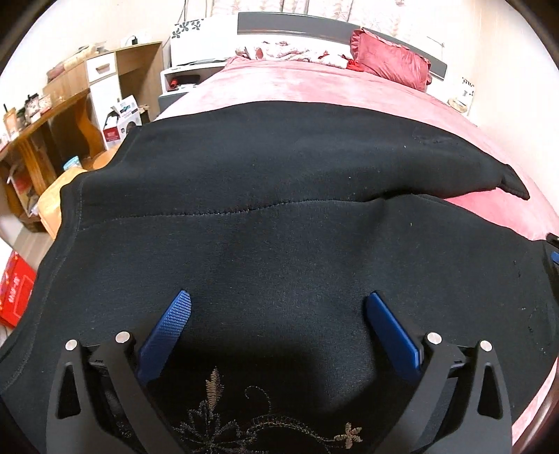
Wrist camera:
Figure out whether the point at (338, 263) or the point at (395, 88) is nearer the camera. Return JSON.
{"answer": "point at (338, 263)"}
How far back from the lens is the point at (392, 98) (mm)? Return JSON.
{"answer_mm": 495}
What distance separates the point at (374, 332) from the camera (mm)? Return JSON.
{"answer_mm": 90}
